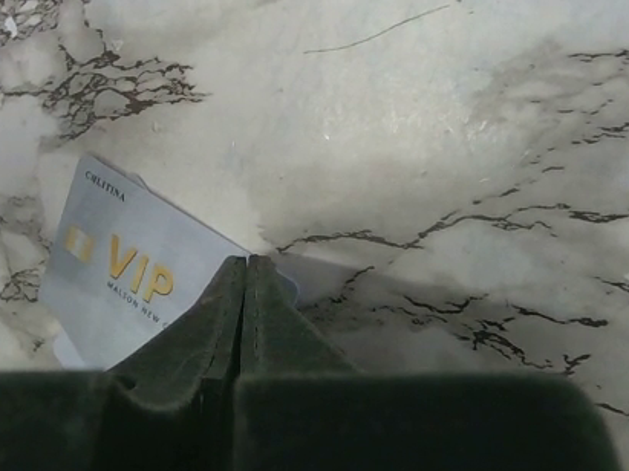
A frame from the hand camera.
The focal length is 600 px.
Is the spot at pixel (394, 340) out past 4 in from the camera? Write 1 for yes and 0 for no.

1

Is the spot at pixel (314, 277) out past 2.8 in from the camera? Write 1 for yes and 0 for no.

1

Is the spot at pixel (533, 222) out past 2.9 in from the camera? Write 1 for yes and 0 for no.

1

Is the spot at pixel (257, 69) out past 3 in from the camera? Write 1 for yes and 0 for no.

1

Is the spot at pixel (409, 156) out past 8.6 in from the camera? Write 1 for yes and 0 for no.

0

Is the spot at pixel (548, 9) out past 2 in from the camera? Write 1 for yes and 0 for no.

1

